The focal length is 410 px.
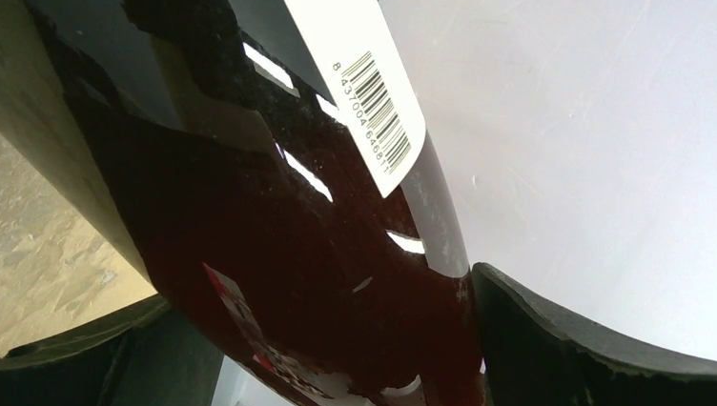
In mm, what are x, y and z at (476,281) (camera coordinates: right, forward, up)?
(38, 132, -26)

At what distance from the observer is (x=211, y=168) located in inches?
2.67

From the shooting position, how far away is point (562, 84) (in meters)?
0.368

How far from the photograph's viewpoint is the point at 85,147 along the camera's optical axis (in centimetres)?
6.6

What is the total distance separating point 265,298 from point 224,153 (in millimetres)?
29

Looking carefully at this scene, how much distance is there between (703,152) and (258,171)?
0.435 m

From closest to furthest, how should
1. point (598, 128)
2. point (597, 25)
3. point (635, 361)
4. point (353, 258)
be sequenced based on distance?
point (635, 361) < point (353, 258) < point (597, 25) < point (598, 128)

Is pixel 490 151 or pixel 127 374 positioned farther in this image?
pixel 490 151

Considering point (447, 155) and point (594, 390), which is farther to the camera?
point (447, 155)

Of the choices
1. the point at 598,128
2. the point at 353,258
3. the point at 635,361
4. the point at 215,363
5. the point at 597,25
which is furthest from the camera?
the point at 598,128

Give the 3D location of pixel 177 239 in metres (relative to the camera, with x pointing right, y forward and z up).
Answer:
(-0.032, 0.074, -0.006)

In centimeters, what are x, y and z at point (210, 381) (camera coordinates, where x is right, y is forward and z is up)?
(-4.3, 12.1, -5.2)

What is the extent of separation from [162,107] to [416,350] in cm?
7.2

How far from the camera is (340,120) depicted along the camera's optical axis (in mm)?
72

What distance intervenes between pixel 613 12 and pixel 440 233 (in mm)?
362

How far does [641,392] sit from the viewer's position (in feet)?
0.169

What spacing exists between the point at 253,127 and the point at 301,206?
0.052 feet

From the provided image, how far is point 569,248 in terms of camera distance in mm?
409

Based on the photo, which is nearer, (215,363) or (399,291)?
(399,291)

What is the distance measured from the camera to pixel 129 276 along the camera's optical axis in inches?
9.81

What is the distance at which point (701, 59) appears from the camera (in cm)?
33.5

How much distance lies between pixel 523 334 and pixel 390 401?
0.115ft

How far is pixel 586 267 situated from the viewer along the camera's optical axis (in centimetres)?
40.9
